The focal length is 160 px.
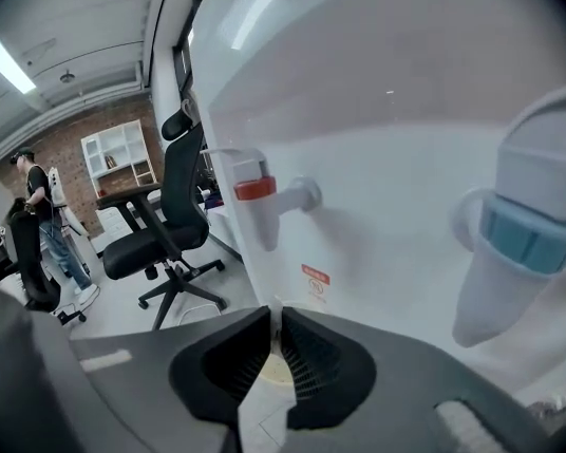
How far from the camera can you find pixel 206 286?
0.955 metres

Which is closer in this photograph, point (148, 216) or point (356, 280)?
point (356, 280)

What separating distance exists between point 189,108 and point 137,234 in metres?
0.778

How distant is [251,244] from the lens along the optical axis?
165mm

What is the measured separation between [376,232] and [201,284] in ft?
3.766

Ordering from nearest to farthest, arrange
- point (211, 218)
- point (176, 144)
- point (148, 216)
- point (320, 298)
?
point (320, 298) < point (148, 216) < point (176, 144) < point (211, 218)

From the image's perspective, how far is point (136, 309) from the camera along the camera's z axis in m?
0.775

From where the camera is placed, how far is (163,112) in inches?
60.86

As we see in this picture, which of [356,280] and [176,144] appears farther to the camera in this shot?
[176,144]

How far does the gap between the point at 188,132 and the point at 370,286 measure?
1060 millimetres

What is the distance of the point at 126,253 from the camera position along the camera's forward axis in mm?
457

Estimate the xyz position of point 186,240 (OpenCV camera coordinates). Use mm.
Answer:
(-456, 63, 679)

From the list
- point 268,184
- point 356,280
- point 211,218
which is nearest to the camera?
point 268,184

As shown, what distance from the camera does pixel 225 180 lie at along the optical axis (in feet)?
0.479

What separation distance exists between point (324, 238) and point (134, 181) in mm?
3038

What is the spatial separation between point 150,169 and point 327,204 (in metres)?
3.008

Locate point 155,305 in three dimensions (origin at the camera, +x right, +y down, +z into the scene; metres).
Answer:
(-0.847, 0.527, 0.816)

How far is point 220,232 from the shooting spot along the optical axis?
1.315m

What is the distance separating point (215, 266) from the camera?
1.081m

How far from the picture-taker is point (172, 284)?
2.588ft

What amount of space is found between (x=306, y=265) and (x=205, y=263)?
1.264m

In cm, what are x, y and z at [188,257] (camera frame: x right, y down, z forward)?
(-85.6, 27.5, 129.6)

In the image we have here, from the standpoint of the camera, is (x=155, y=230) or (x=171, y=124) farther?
(x=171, y=124)
